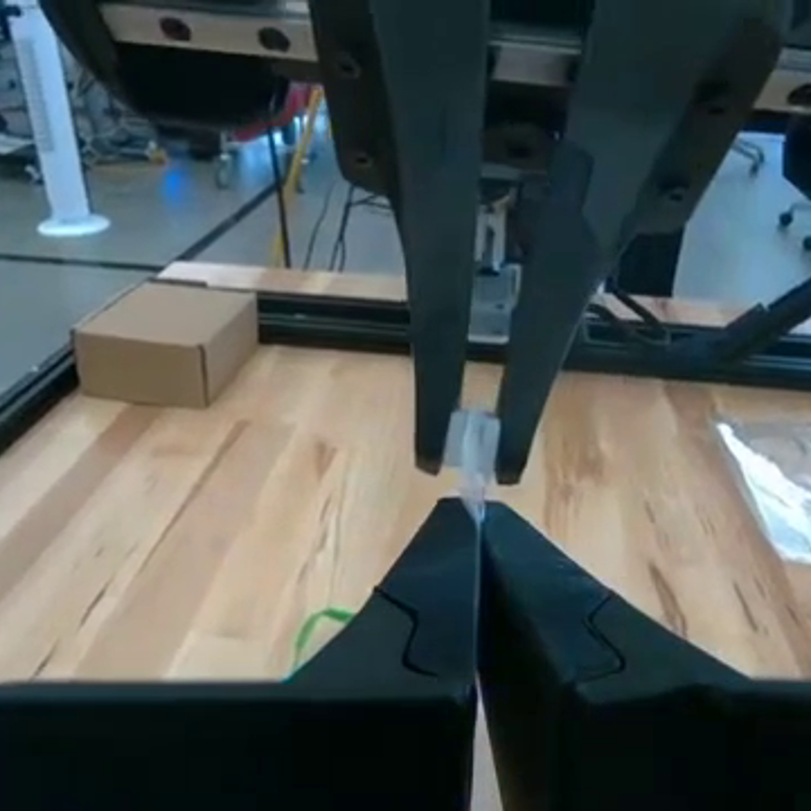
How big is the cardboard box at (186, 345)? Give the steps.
Real span ≈ 13.4 cm
Opposite edges: (72, 338), (252, 349)
Span in the image = √((252 - 72)² + (349 - 338)²) = 180 px
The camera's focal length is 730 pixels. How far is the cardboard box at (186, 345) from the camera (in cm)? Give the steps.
Depth = focal length · real span / span in the image = 730 · 13.4 / 180 = 54.3 cm
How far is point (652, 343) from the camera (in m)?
0.601
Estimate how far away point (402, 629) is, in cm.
6.6
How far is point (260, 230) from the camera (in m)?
3.250
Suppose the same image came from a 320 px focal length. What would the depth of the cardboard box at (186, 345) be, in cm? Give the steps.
Depth = focal length · real span / span in the image = 320 · 13.4 / 180 = 23.8 cm
